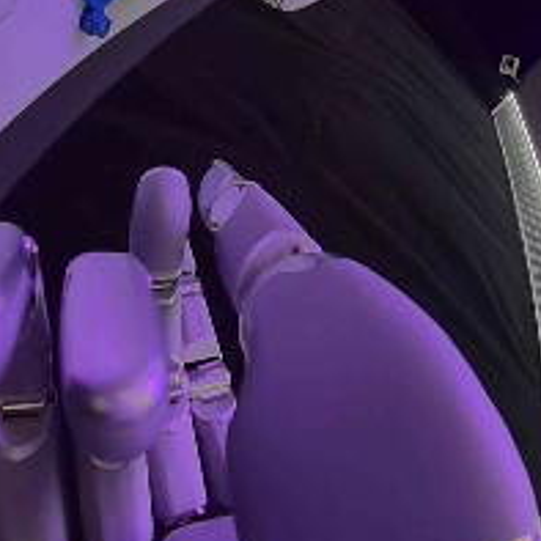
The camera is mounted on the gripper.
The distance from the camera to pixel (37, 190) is 12.5 in.
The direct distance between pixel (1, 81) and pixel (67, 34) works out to 2.7 in.
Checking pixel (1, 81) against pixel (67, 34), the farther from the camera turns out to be pixel (67, 34).
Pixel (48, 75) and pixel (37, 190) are 4.0 in apart.
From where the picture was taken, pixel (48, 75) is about 10.0 in away.
